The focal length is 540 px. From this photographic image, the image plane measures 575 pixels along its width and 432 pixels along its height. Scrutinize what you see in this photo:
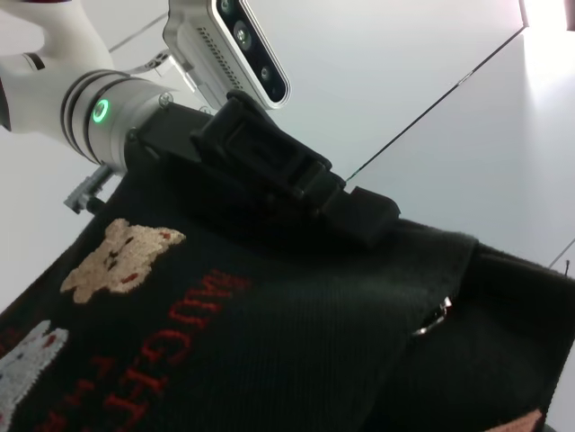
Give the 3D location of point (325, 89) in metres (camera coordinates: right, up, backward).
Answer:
(0.048, 0.192, -0.819)

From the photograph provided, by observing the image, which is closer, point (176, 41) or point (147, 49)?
point (176, 41)

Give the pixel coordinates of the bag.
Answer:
(296,361)

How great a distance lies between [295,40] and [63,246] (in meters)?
0.430

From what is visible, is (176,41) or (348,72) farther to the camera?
(348,72)

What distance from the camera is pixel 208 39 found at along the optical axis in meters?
0.301

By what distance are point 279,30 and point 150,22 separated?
0.177 meters

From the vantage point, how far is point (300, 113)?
0.813 m

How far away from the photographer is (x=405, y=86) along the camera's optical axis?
871mm

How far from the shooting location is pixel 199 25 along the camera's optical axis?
0.973 ft

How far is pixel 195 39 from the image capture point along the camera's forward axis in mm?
308

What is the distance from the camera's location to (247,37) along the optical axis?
0.299 metres

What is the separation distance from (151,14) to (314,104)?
0.261 metres

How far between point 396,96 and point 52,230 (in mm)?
547

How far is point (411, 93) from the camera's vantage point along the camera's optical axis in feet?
2.884

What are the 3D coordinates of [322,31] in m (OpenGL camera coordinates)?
(0.043, 0.268, -0.792)

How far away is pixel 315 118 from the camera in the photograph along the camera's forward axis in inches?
32.48
